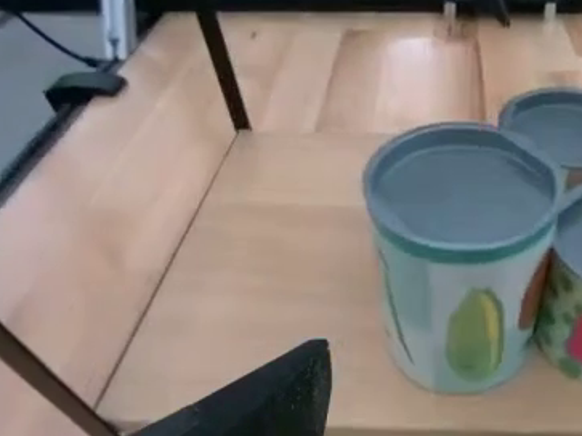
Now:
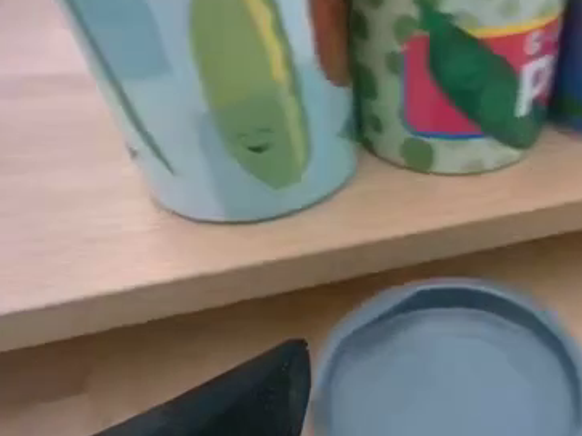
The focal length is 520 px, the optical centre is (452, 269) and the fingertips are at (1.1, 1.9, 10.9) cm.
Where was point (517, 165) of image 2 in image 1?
out of view
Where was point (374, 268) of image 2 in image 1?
out of view
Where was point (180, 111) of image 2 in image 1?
[429, 345]
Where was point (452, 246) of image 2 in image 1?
out of view
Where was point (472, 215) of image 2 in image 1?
out of view
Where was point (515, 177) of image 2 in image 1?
out of view
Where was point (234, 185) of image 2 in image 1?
[446, 377]
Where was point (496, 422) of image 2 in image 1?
out of view
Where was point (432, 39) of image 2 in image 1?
out of view
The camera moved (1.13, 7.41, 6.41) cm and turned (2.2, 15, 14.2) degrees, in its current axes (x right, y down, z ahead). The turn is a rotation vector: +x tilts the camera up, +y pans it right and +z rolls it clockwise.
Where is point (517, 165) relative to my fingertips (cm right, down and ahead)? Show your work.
Match in image 1: out of view, so can't triangulate
Estimated depth ≈ 15.9 cm
Right of the camera = (x - centre x) × depth / focal length = (517 - 452) × 15.9 / 520 = 2.0 cm
Down from the camera = (y - centre y) × depth / focal length = (165 - 269) × 15.9 / 520 = -3.2 cm
Offset = (right, down, depth) - fingertips = (2.0, -3.2, 15.9) - (1.1, 1.9, 10.9) = (0.9, -5.1, 5.0) cm
Between the fingers? no
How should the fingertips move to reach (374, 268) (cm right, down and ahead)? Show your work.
Match in image 1: out of view, so can't triangulate
Estimated depth ≈ 14.1 cm
Right of the camera = (x - centre x) × depth / focal length = (374 - 452) × 14.1 / 520 = -2.1 cm
Down from the camera = (y - centre y) × depth / focal length = (268 - 269) × 14.1 / 520 = 0.0 cm
Offset = (right, down, depth) - fingertips = (-2.1, 0.0, 14.1) - (1.1, 1.9, 10.9) = (-3.2, -1.9, 3.2) cm
Between the fingers? no
